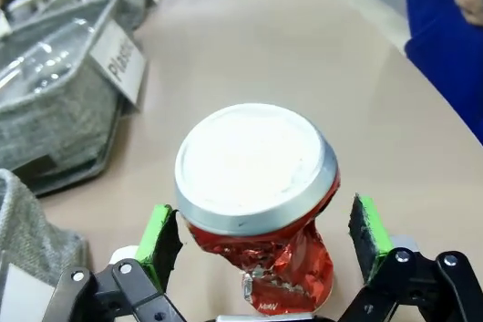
- If the camera rolled a half turn around its lens axis, which side of the image would the Can basket at (5,224) be on, right or left?
= right
- Is the part of the Can basket at (5,224) lost if only the right half of the frame is kept?
= yes
